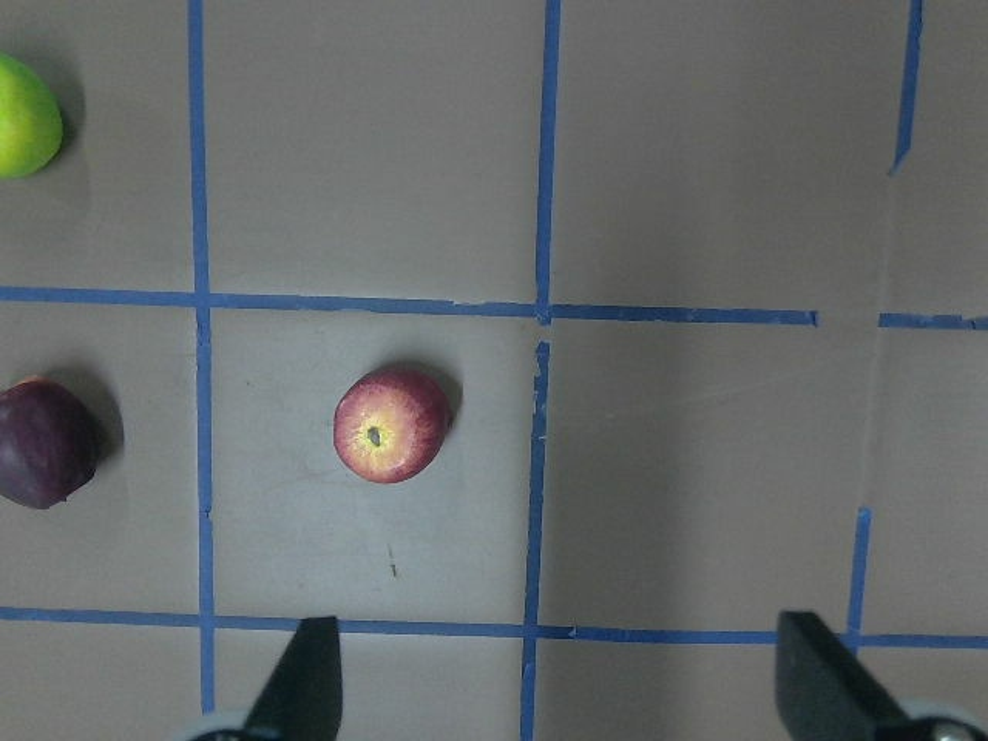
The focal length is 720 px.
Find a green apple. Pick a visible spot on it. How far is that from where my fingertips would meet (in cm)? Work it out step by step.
Where the fingertips would meet: pixel (553, 630), depth ~ 16.0 cm
Green apple: pixel (23, 116), depth ~ 43.1 cm
Forward = object depth - fingertip depth = 43.1 - 16.0 = 27.1 cm
Right of the fingertips ~ -30.0 cm
Down from the fingertips ~ -21.3 cm
Straight-line distance = sqrt(forward**2 + right**2 + down**2) = sqrt(27.1**2 + (-30.0)**2 + (-21.3)**2) = 45.7 cm
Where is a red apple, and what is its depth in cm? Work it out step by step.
Location: (394, 425)
Edges: (348, 468), (436, 380)
Size in the image = sqrt((436 - 348)**2 + (468 - 380)**2) = 124 px
True size ~ 8.3 cm
Depth = focal length * true size / size in the image = 720 * 8.3 / 124 = 48.2 cm
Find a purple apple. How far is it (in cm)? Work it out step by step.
Location: (45, 445)
Edges: (52, 380), (52, 505)
Size in the image = 505 - 380 = 125 px
True size ~ 8.4 cm
Depth = focal length * true size / size in the image = 720 * 8.4 / 125 = 48.4 cm
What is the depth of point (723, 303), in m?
0.50
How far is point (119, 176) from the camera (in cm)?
49.2
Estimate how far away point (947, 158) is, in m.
0.49
